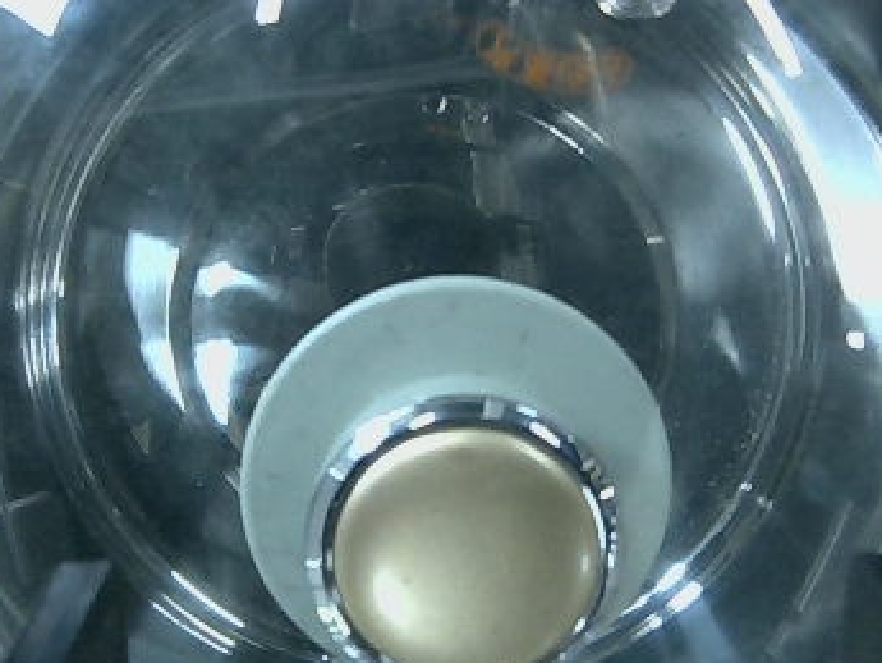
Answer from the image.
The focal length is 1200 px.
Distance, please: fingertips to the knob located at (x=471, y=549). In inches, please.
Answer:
0.2 in.
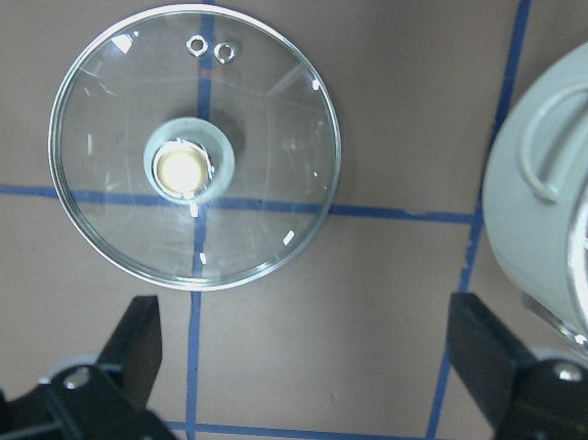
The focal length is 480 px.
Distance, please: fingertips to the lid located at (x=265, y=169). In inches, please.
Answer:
9.6 in.
